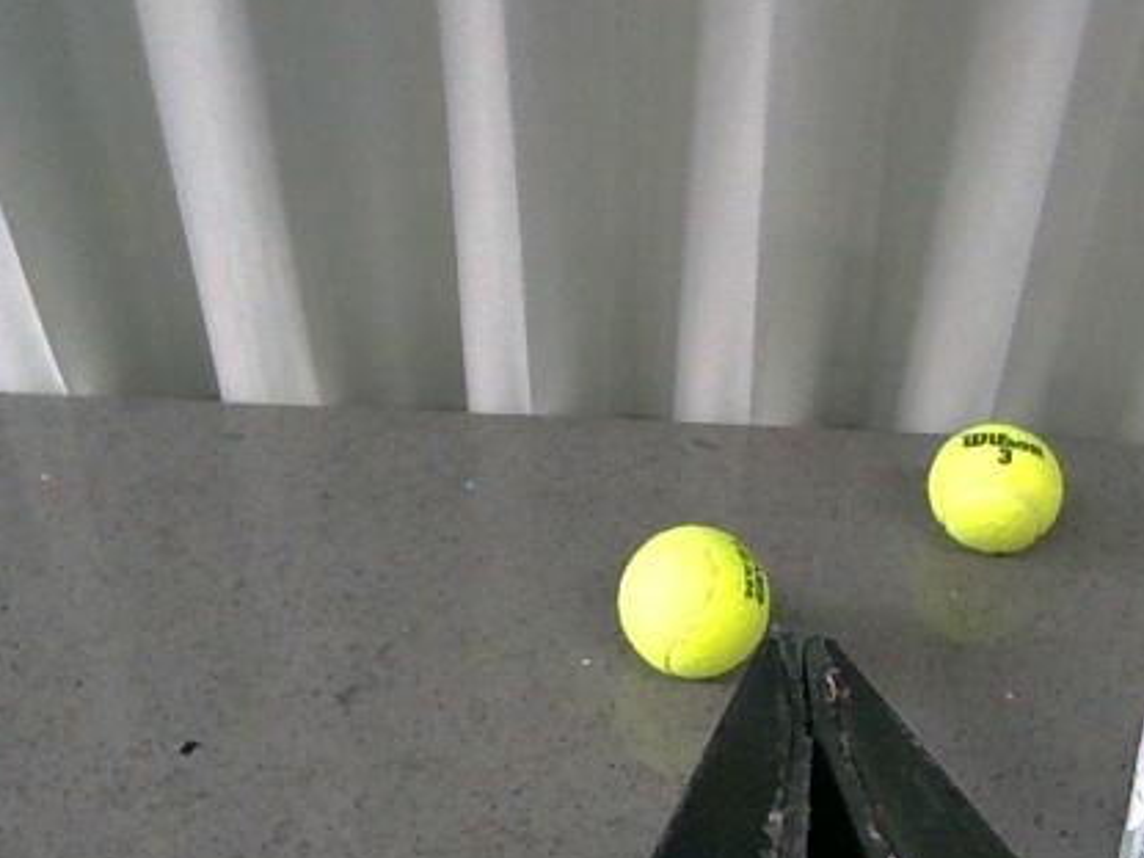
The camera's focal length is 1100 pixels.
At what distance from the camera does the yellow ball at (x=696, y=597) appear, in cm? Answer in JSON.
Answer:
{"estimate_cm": 46.6}
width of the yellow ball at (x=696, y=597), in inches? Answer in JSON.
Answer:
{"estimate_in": 2.5}
